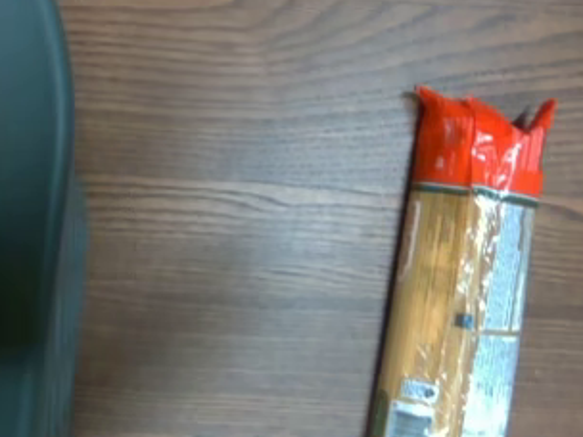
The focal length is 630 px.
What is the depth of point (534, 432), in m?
0.416
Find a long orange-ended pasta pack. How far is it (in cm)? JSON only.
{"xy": [440, 411], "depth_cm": 37.5}
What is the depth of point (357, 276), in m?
0.404
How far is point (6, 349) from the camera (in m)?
0.132
